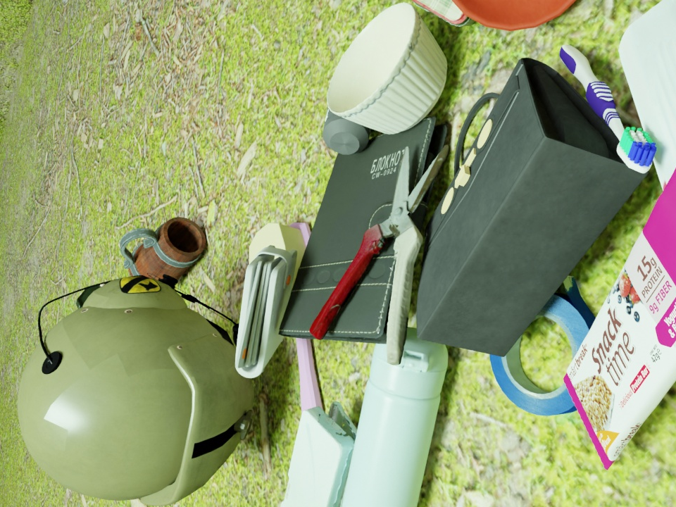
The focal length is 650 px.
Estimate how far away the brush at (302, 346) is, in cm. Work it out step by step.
Edge pixels: (290, 223), (305, 410)
Real size parallel to the image plane ≈ 21.1 cm
Size in the image = √((305 − 290)² + (410 − 223)²) = 188 px
Distance from the camera = focal length × real size / size in the image = 650 × 21.1 / 188 = 73.0 cm
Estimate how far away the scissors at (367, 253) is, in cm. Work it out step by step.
Edge pixels: (444, 145), (394, 364)
Real size parallel to the image plane ≈ 18.2 cm
Size in the image = √((444 − 394)² + (364 − 145)²) = 225 px
Distance from the camera = focal length × real size / size in the image = 650 × 18.2 / 225 = 52.6 cm
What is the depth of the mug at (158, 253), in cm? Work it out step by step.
Edge pixels: (119, 247), (207, 247)
Real size parallel to the image plane ≈ 13.1 cm
Size in the image = 207 − 119 = 88 px
Distance from the camera = focal length × real size / size in the image = 650 × 13.1 / 88 = 96.8 cm
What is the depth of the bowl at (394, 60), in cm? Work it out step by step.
Edge pixels: (416, 10), (334, 114)
Real size parallel to the image plane ≈ 12.0 cm
Size in the image = √((416 − 334)² + (114 − 10)²) = 132 px
Distance from the camera = focal length × real size / size in the image = 650 × 12.0 / 132 = 59.1 cm
